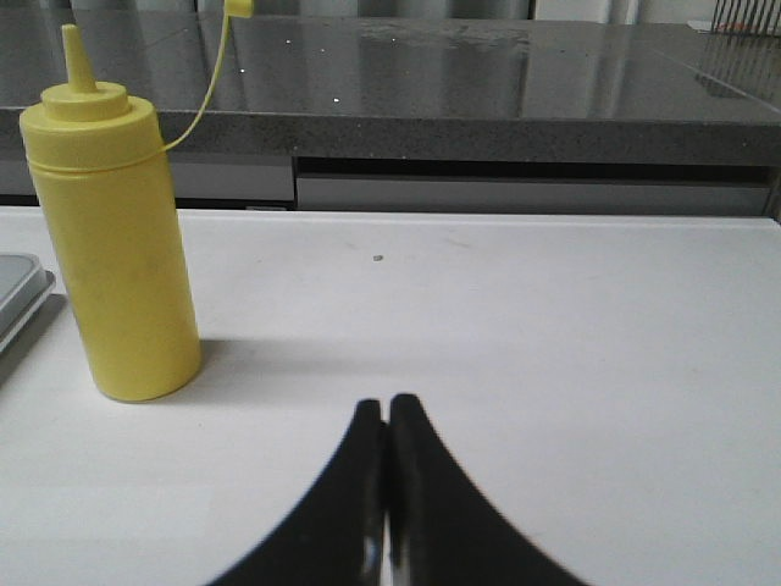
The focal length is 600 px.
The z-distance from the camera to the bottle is 27.1 centimetres.
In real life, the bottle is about 19.6 centimetres long.
